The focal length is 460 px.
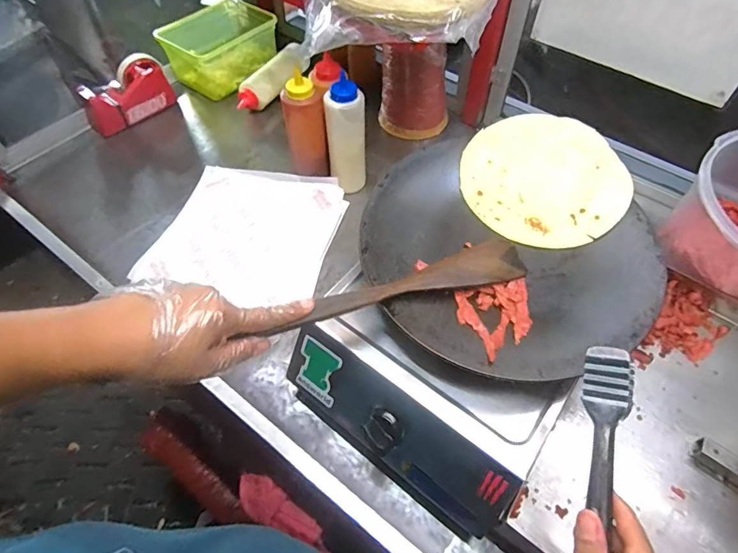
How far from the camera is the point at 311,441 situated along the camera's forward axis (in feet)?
1.85

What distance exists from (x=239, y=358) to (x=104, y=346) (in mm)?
104

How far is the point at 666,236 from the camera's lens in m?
0.65

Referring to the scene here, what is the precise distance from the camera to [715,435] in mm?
520

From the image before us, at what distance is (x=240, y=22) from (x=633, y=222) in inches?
37.45

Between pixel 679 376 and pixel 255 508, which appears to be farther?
pixel 255 508

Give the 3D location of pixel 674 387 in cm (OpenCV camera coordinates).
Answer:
(37.3, 13.4, 55.2)

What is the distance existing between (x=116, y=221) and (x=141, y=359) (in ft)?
1.63

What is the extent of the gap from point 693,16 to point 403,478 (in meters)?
0.68

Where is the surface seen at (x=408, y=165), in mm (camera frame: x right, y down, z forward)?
(53, -148, 594)

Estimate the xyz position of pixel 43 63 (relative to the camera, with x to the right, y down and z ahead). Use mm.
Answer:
(-1366, -898, 1914)

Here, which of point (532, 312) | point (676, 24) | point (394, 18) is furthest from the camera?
point (676, 24)

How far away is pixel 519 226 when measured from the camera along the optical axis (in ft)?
1.79

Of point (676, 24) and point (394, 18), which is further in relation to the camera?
point (676, 24)

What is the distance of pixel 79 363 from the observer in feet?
1.11

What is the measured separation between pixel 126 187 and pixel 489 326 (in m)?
0.68

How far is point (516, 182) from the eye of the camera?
580 mm

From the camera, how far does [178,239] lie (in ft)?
2.39

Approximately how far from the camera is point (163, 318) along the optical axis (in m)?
0.36

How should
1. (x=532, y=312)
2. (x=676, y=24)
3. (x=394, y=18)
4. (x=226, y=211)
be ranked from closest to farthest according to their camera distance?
(x=532, y=312) < (x=394, y=18) < (x=676, y=24) < (x=226, y=211)

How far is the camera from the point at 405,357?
486 mm

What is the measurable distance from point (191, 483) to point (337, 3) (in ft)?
3.05

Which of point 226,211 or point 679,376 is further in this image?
point 226,211
